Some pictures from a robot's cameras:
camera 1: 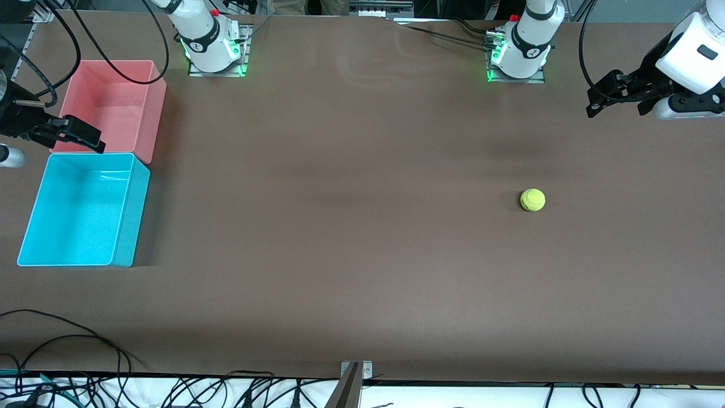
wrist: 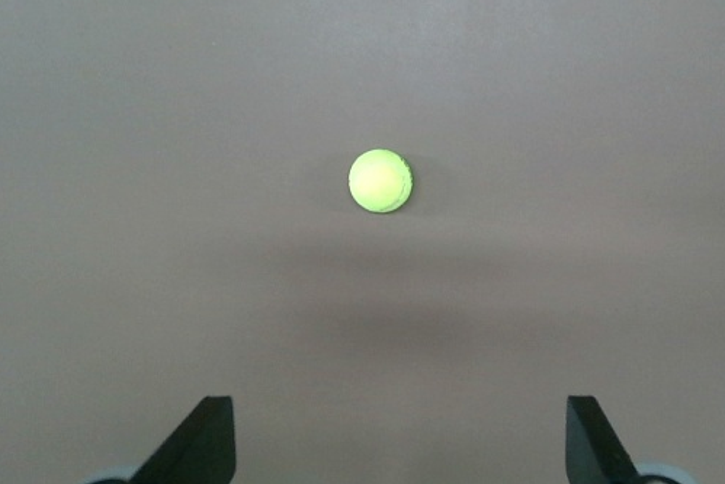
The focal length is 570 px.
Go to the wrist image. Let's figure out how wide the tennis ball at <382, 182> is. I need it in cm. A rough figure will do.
7
